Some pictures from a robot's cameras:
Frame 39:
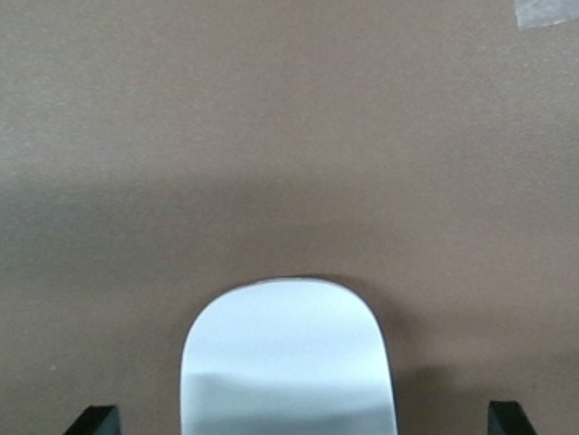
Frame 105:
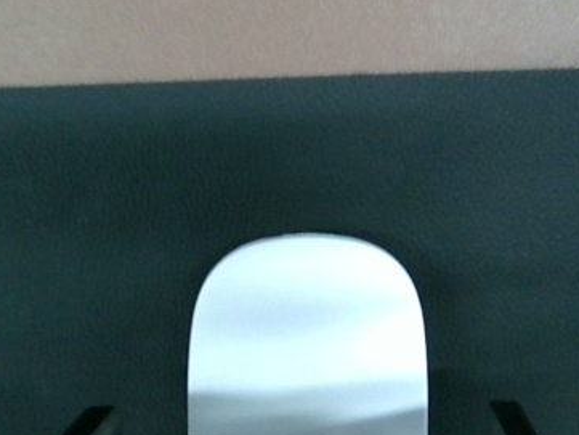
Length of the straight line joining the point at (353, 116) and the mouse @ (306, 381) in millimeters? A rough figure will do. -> 67
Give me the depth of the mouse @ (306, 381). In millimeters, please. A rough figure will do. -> 158
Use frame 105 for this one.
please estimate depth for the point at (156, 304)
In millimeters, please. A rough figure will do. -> 168
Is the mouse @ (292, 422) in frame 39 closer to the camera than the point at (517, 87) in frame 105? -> no
